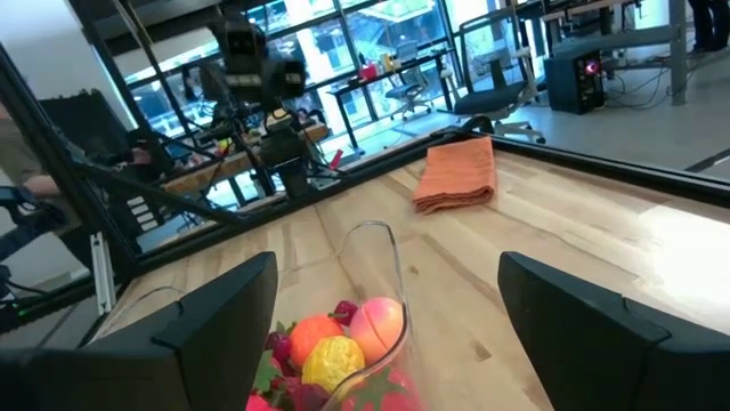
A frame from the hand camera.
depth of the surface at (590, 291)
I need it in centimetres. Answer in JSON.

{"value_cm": 7.9}

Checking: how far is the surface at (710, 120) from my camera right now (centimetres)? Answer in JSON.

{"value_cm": 236.7}

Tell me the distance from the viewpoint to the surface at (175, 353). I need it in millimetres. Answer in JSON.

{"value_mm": 55}

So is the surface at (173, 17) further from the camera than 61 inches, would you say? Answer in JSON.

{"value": true}

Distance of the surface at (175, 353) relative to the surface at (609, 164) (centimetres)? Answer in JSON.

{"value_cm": 53.6}

